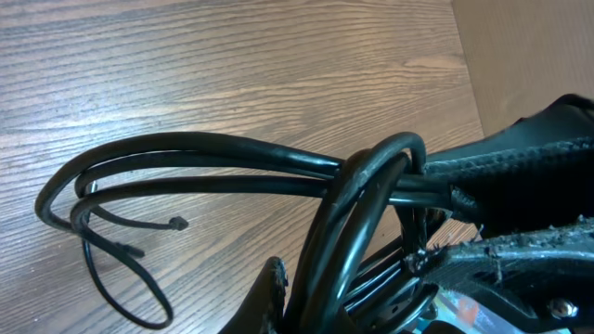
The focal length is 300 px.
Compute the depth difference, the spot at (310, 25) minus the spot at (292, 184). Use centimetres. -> 37.8
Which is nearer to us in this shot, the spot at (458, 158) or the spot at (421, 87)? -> spot at (458, 158)
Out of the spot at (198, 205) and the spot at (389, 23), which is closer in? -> spot at (198, 205)
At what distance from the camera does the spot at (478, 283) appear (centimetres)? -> 9.5
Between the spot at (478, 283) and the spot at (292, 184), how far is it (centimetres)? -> 6.9
